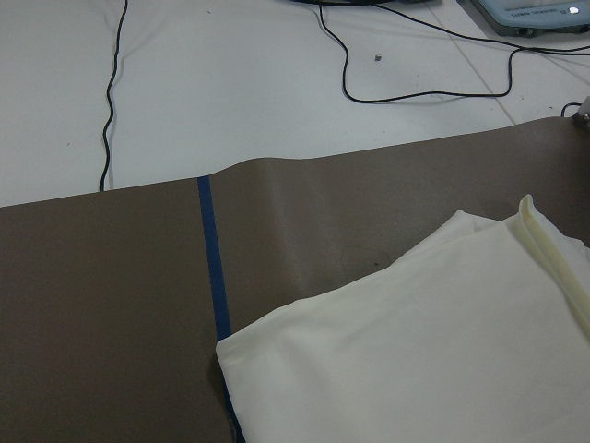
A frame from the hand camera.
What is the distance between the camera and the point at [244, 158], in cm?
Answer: Depth: 52.8 cm.
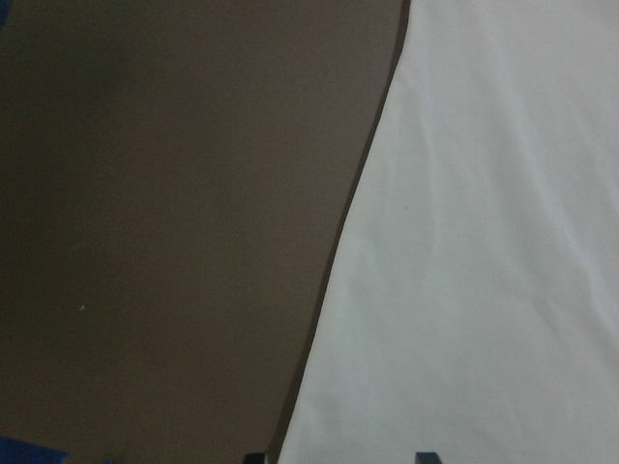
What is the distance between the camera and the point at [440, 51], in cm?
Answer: Depth: 22.8 cm.
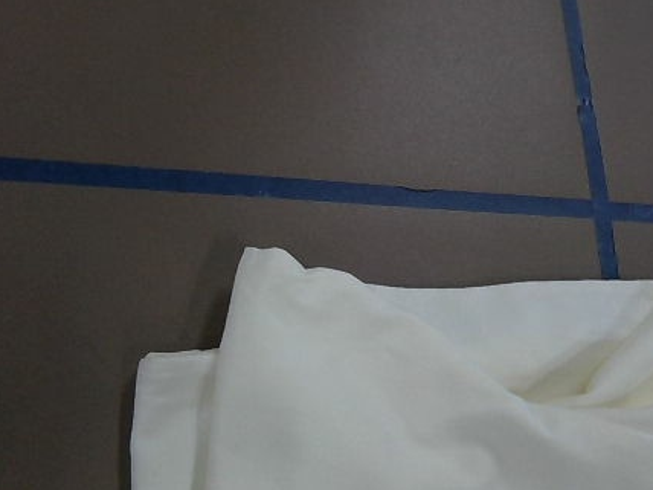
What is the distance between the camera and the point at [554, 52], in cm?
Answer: Depth: 37.0 cm.
